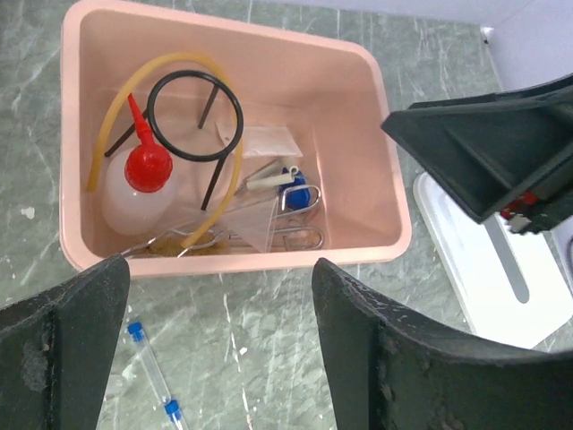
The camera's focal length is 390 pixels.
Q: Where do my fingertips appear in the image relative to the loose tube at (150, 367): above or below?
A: In the image, the fingertips are above the loose tube at (150, 367).
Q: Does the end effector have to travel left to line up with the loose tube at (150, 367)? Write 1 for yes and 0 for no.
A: 1
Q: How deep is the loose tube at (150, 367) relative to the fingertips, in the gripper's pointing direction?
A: The loose tube at (150, 367): 4.3 centimetres.
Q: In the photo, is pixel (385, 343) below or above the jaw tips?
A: Pixel (385, 343) appears below the jaw tips in the photo.
